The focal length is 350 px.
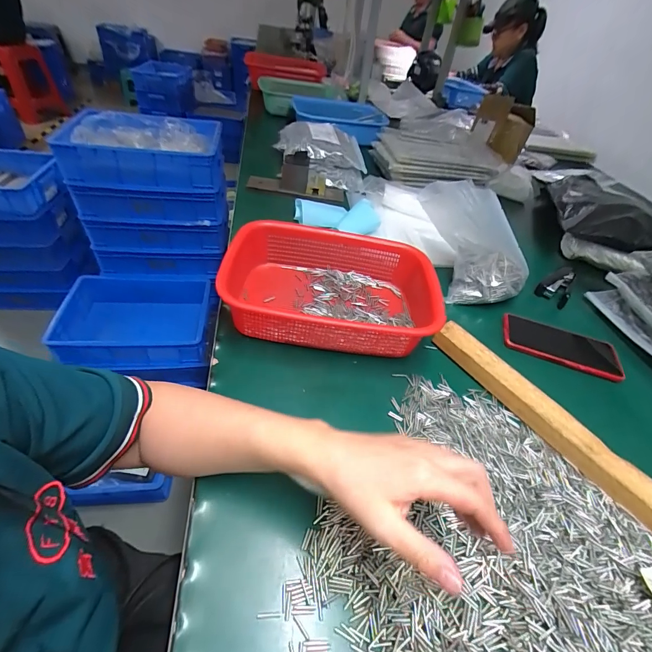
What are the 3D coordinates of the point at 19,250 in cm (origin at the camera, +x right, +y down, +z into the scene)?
(-106.6, -26.2, 120.9)

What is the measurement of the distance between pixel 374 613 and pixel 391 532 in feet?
0.334

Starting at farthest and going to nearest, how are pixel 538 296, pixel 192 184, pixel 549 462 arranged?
pixel 192 184, pixel 538 296, pixel 549 462

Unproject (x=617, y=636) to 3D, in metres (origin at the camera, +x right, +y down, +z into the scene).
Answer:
(0.225, 0.240, 0.269)

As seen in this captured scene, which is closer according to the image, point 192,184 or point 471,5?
point 192,184

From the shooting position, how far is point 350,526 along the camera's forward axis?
30.9 cm

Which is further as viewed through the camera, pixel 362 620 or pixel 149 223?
pixel 149 223

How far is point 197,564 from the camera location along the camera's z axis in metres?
0.282

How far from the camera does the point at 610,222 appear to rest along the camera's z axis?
0.687 metres

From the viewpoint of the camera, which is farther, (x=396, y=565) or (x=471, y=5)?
(x=471, y=5)

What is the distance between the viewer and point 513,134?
0.947 meters

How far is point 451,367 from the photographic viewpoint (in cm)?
47.5

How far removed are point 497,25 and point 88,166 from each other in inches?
68.71

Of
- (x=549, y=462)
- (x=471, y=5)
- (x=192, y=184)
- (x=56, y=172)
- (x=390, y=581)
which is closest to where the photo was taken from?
(x=390, y=581)

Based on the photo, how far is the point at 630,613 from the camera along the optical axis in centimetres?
28.0

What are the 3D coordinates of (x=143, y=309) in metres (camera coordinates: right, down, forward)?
(-0.624, -0.056, 1.192)

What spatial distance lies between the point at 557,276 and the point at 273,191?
0.587m

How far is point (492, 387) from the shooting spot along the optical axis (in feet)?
1.453

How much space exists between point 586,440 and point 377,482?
0.300m

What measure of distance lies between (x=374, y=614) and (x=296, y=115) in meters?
1.112

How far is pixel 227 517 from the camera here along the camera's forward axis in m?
0.308

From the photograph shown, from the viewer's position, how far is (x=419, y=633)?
265 millimetres

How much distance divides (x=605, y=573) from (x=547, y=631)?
0.083 meters
